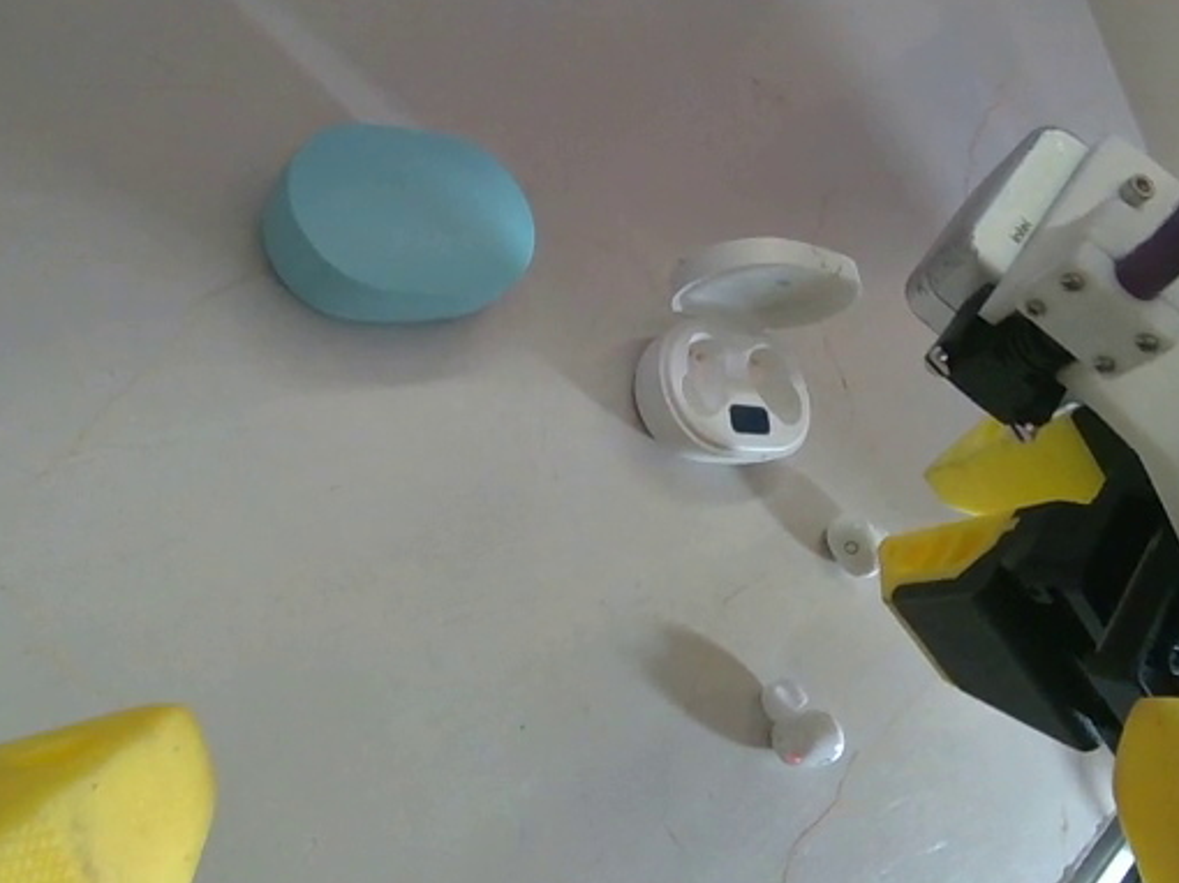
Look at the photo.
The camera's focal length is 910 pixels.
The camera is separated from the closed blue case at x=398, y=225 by 19.3 cm.
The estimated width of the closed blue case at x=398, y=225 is 6.0 cm.
